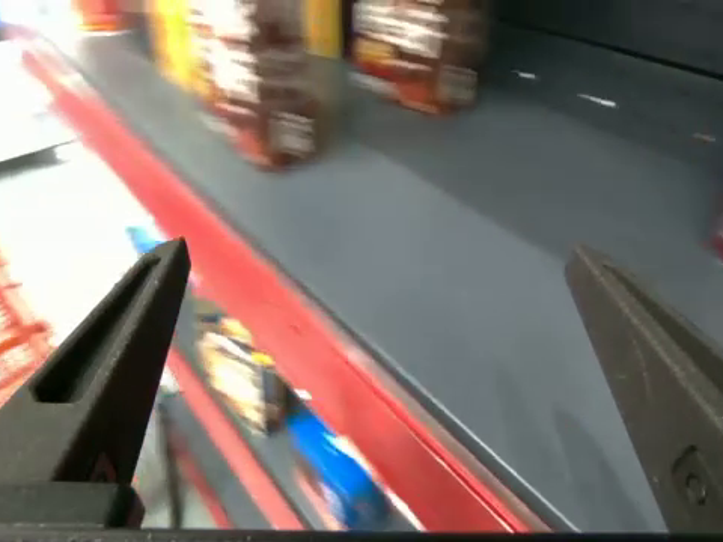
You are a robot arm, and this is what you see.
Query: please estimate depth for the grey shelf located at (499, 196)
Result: 0.330 metres
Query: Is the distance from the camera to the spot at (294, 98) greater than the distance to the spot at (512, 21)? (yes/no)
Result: no
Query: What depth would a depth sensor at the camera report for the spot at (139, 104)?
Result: 0.419 metres
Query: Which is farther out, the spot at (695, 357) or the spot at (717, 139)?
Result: the spot at (717, 139)
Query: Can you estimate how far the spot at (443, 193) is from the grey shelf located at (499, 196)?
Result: 0.037 metres
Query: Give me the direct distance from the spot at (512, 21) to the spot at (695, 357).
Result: 0.421 metres
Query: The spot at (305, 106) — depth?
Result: 0.332 metres
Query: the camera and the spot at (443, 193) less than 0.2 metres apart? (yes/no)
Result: no
